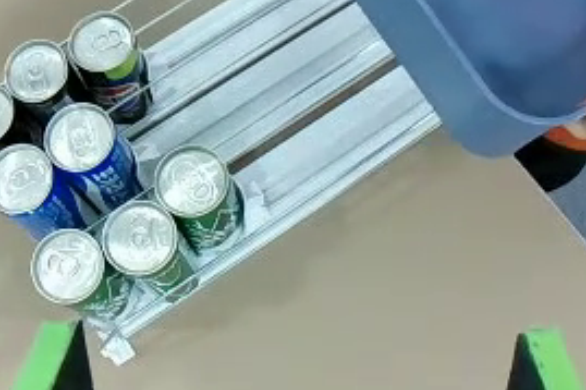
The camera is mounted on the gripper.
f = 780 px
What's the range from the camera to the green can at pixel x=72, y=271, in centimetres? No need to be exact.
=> 51 centimetres
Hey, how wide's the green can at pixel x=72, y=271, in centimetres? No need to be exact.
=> 5 centimetres
